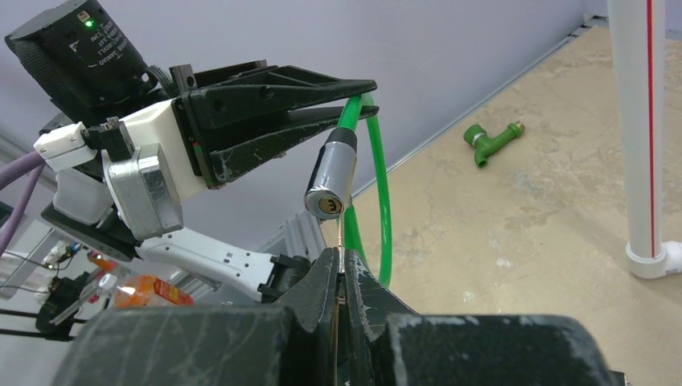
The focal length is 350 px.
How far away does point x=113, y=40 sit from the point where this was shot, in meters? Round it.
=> 0.23
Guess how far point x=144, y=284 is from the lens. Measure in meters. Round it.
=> 0.75
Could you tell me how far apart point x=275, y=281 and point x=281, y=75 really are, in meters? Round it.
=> 0.34
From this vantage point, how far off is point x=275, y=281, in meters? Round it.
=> 0.51
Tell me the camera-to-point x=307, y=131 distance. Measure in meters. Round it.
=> 0.24
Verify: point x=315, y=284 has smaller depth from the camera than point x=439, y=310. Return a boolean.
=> true
